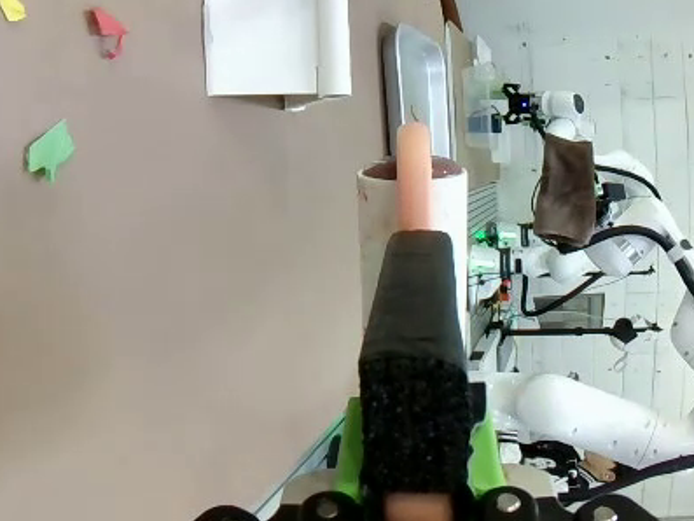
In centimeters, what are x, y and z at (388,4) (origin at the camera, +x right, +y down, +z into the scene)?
(6.0, -37.2, 87.2)

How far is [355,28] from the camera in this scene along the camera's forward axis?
74.0 centimetres

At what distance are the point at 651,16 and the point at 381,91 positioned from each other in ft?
11.10

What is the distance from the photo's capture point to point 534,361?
3.80 m

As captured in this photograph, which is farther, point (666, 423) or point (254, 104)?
point (666, 423)

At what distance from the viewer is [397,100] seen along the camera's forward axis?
83.0 centimetres

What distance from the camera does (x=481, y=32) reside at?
149.26 inches

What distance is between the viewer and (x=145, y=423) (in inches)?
15.18

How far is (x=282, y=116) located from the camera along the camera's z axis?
56.7 centimetres

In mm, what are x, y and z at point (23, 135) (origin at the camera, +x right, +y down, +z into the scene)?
(-166, -62, 291)

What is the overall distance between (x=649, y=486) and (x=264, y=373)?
4168 millimetres

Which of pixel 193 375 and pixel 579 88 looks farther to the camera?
pixel 579 88

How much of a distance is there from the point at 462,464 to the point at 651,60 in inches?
157.78

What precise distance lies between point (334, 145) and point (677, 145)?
3.48 metres

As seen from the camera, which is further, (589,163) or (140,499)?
(589,163)

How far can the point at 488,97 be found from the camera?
231.6 cm

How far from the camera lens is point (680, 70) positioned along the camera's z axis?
3382mm

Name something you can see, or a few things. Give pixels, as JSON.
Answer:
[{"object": "tray", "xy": [411, 79]}]
